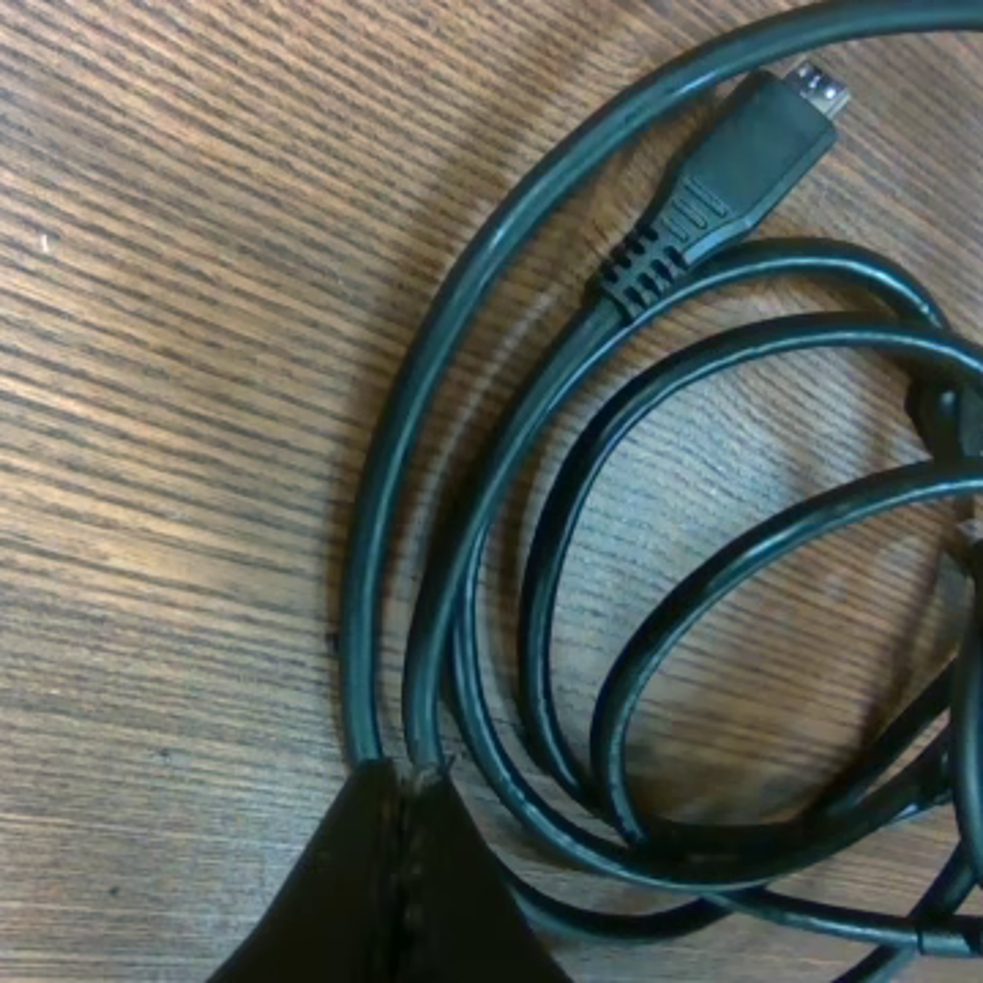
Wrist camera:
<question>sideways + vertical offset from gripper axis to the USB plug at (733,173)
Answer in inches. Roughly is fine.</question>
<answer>The alignment correction needed for the USB plug at (733,173) in gripper coordinates is 2 in to the right and 2 in up.</answer>
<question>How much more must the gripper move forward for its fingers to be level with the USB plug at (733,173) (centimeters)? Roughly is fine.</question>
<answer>6 cm forward.</answer>
